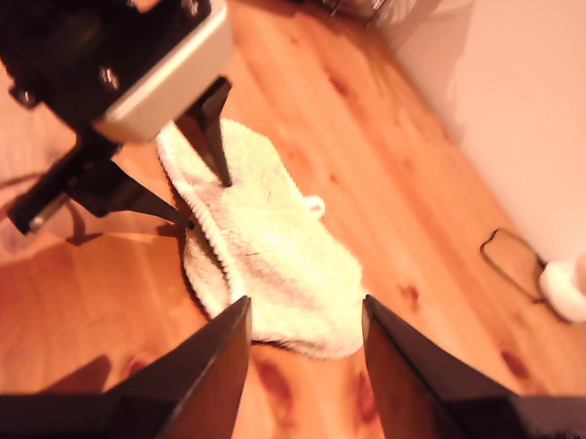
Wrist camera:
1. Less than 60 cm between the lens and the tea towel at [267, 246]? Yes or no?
yes
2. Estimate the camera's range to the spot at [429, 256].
Around 49.2 cm.
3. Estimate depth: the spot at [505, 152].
I'd estimate 65.9 cm.
